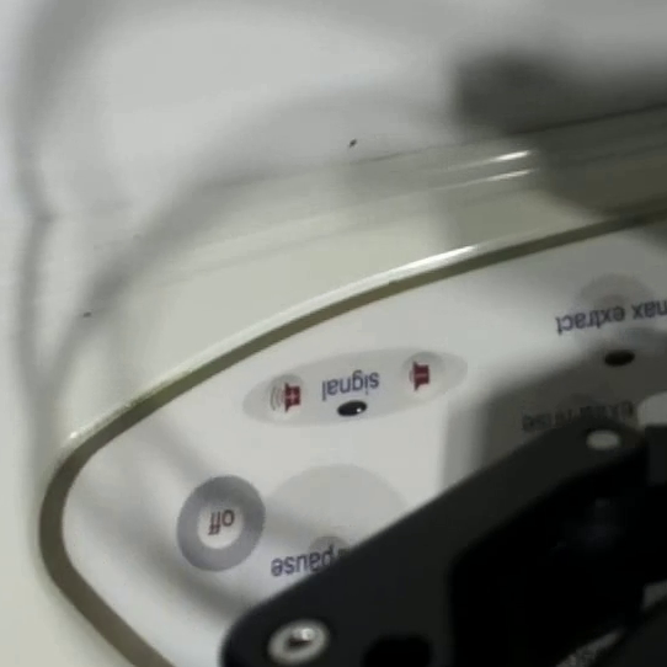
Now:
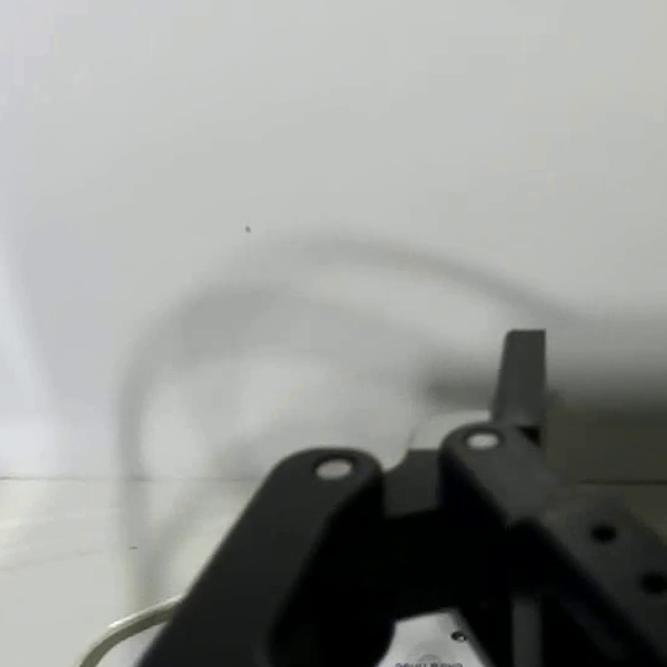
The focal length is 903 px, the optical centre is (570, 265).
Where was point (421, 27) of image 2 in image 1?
out of view
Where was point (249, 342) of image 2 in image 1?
out of view
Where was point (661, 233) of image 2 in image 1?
out of view
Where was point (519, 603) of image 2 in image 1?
on the gripper
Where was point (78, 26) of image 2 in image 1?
out of view
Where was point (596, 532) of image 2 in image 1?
on the gripper
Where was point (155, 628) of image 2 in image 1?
[141, 421]
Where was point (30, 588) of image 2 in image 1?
out of view
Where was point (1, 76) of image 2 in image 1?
out of view
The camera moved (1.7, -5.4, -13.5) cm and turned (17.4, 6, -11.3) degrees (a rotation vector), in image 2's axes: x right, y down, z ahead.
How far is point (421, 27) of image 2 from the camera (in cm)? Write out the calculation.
Same point in image 1: out of view, so can't triangulate
Depth by eye ~ 26.9 cm
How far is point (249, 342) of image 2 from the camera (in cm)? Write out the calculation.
Same point in image 1: out of view, so can't triangulate
Depth by eye ~ 31.7 cm
